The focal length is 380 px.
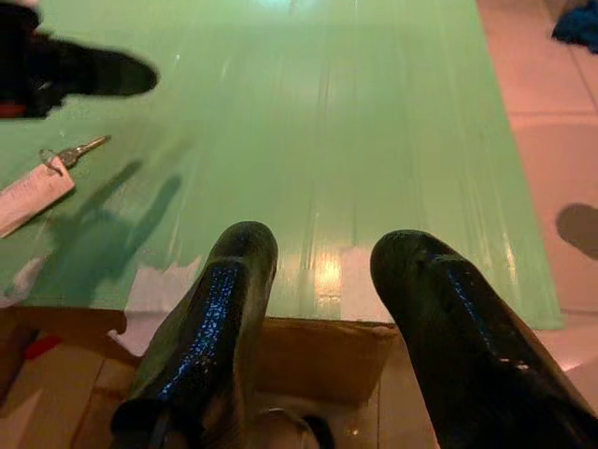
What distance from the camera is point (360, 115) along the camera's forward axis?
0.329 m

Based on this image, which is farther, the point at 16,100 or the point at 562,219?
the point at 562,219

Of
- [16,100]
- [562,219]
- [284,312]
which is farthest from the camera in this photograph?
[562,219]

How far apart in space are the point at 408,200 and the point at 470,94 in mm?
128

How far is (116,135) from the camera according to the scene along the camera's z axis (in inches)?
14.10

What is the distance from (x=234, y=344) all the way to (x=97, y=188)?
311 millimetres

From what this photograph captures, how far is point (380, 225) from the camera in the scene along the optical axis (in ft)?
0.869

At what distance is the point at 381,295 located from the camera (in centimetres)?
10.0

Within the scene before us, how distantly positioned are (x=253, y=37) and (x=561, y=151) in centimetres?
80.4

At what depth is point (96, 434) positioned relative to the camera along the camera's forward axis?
0.715m

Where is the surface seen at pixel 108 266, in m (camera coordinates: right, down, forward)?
(-0.138, 0.033, 0.277)

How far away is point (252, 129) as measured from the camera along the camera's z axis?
337mm

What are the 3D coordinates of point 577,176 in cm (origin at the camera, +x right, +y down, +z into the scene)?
(62.7, -9.8, 84.5)

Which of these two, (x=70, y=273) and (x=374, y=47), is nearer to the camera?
(x=70, y=273)

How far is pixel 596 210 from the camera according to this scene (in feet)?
2.652

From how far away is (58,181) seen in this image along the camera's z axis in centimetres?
32.6

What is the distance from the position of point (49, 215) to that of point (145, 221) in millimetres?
87
